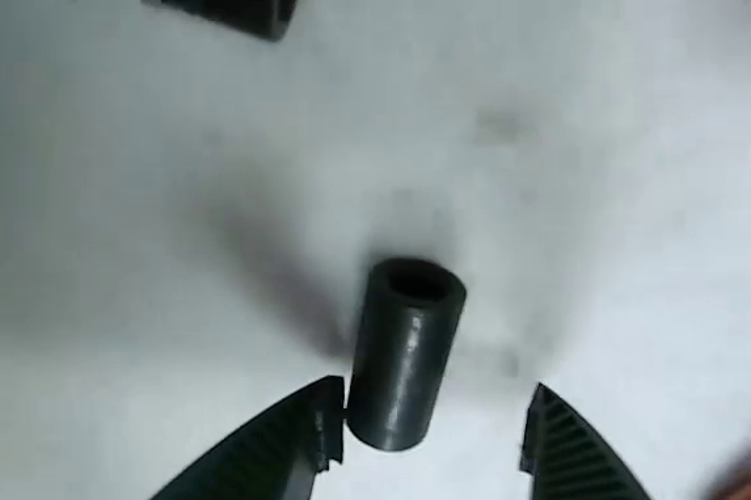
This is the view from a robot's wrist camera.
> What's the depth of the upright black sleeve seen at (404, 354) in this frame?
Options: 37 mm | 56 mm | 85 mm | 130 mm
130 mm
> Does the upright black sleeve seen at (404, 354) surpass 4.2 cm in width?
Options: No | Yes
No
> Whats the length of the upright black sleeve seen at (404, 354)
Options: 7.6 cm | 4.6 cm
4.6 cm
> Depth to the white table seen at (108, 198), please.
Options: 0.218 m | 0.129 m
0.129 m
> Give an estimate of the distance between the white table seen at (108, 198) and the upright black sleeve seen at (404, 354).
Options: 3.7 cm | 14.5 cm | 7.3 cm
7.3 cm
